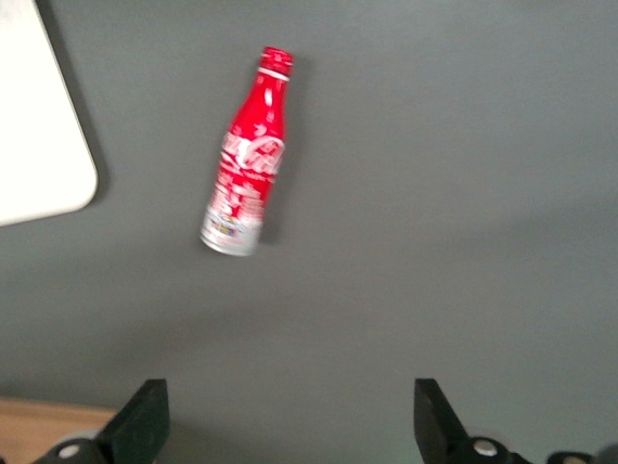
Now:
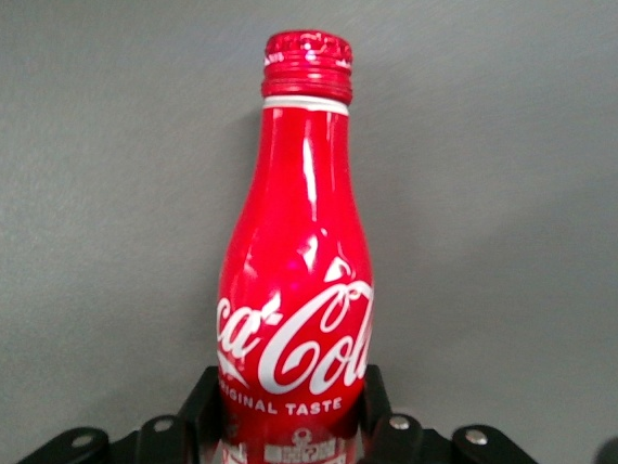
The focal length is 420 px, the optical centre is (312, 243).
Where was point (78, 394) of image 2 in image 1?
[159, 168]
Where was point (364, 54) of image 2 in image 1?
[327, 42]
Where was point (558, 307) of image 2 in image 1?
[393, 190]
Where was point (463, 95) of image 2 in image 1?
[370, 74]
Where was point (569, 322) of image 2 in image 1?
[397, 199]
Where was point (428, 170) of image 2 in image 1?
[345, 105]
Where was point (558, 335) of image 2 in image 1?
[391, 204]
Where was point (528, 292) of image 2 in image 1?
[380, 178]
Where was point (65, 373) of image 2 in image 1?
[155, 157]
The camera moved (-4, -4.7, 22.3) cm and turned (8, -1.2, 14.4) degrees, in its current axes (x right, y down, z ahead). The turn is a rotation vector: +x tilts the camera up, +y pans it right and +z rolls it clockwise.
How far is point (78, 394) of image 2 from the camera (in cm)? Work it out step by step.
In image 1: (159, 168)
Lens distortion: small
Corrected for the turn = (159, 168) rotated by (-8, 1.2, -14.4) degrees = (164, 266)
Parallax in y = 266 - 394 = -128 px
Pixels from centre = 266 - 243 = 23 px
Depth = (focal length * move down - pixels from centre * move ahead) / parallax = (420 * (-4.7) - 23 * 22.3) / (-128) = (-1974 - 512.9) / (-128) = -2486.9 / (-128) = 19.4 cm
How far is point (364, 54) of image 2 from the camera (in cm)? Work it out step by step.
In image 1: (327, 42)
Lens distortion: small
Corrected for the turn = (327, 42) rotated by (-8, 1.2, -14.4) degrees = (294, 111)
Parallax in x = 294 - 364 = -70 px
Pixels from centre = 294 - 312 = -18 px
Depth = (focal length * move right - pixels from centre * move ahead) / parallax = (420 * (-4) - (-18) * 22.3) / (-70) = (-1680 - (-401.4)) / (-70) = -1278.6 / (-70) = 18.3 cm
